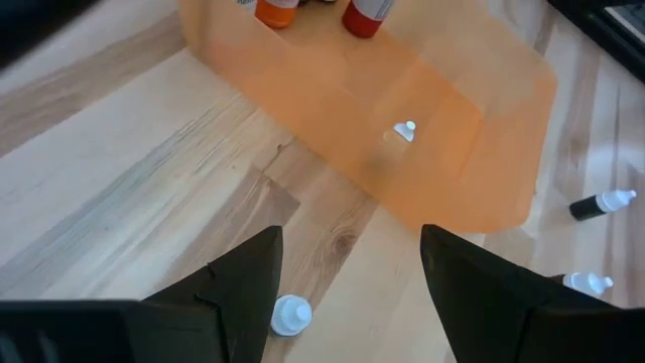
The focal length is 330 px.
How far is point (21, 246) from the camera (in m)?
0.15
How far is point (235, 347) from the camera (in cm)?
6.7
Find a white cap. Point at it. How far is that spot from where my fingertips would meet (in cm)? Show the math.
Where the fingertips would meet: pixel (354, 242), depth ≈ 11.0 cm
White cap: pixel (292, 309), depth ≈ 14.1 cm
Ahead = object depth − fingertip depth = 14.1 − 11.0 = 3.1 cm
Right of the fingertips ≈ -2.4 cm
Down from the fingertips ≈ 3.5 cm
Total distance = √(ahead² + right² + down²) = √(3.1² + (-2.4)² + 3.5²) = 5.3 cm
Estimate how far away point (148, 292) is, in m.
0.16
